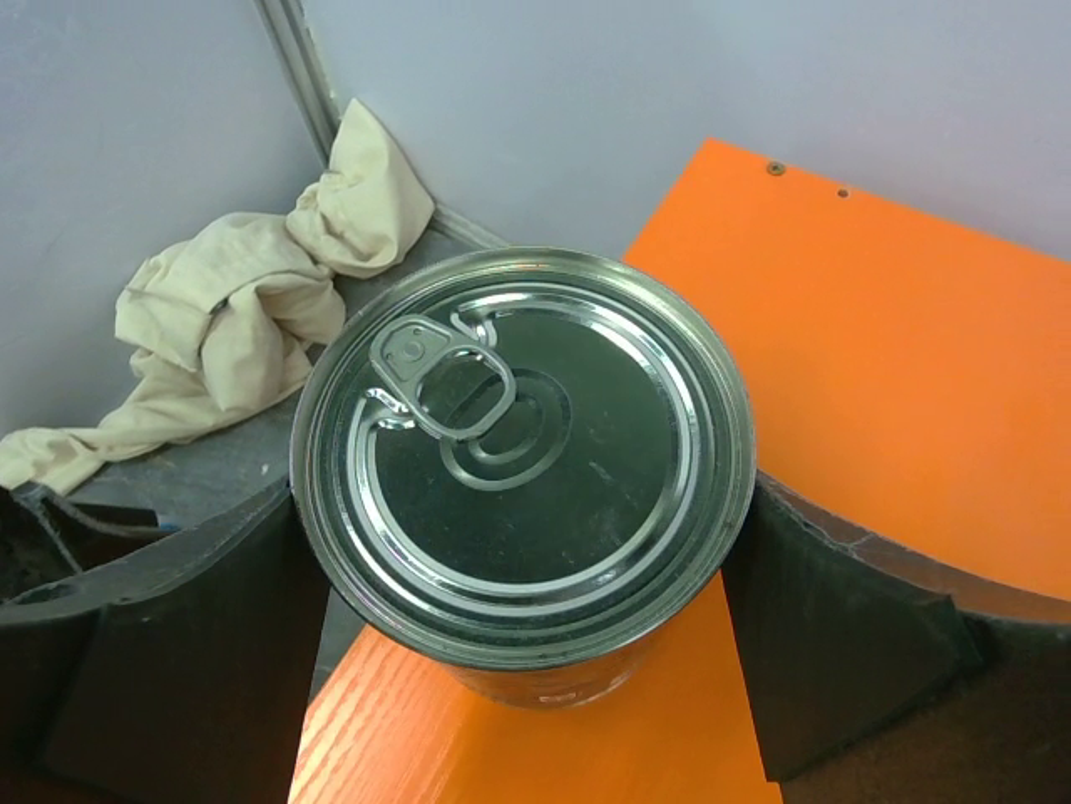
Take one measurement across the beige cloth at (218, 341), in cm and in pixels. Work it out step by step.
True size ≈ 18.1 cm
Edge pixels: (154, 257), (268, 406)
Size in pixels = √((268 - 154)² + (406 - 257)²) = 188 px
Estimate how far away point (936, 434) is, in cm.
23.5
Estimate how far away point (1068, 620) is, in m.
0.062
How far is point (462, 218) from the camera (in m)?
0.751
